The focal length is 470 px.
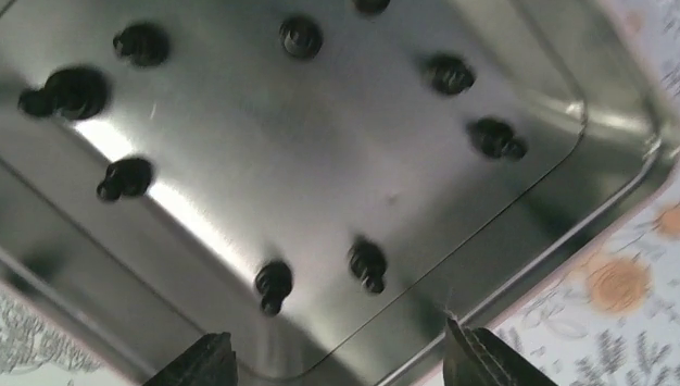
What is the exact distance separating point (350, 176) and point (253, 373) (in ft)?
0.326

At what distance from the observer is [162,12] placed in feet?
0.537

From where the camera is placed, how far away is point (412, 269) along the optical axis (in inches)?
7.88

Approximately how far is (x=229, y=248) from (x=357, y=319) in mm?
64

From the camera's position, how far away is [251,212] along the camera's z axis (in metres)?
0.188

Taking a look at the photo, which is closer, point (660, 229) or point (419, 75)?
point (419, 75)

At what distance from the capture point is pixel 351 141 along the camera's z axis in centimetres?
18.3

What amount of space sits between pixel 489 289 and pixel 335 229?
6.4 cm

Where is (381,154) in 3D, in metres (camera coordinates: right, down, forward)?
(0.017, -0.015, 0.185)

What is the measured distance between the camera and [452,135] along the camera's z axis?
0.185 m

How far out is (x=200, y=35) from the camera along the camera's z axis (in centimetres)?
16.7

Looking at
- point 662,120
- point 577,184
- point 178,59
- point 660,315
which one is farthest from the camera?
point 660,315

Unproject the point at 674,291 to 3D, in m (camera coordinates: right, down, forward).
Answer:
(0.159, 0.047, 0.219)

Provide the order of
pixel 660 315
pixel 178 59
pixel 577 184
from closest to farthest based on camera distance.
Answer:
pixel 178 59, pixel 577 184, pixel 660 315

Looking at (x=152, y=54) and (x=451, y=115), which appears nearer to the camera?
(x=152, y=54)

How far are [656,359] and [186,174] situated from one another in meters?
0.240

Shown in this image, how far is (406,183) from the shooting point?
0.621 feet

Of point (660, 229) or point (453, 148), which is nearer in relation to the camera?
point (453, 148)

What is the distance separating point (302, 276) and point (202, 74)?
90 millimetres

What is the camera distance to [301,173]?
0.606 ft

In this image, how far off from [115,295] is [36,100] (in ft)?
0.262

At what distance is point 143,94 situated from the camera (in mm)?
171

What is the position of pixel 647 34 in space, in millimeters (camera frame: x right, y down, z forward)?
(123, -63, 183)
